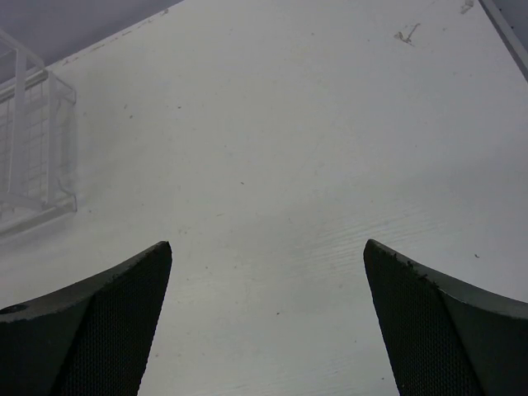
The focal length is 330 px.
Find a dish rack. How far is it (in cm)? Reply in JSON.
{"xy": [37, 101], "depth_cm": 62.5}
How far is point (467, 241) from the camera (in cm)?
34.0
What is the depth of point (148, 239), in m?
0.461
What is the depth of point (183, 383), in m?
0.387
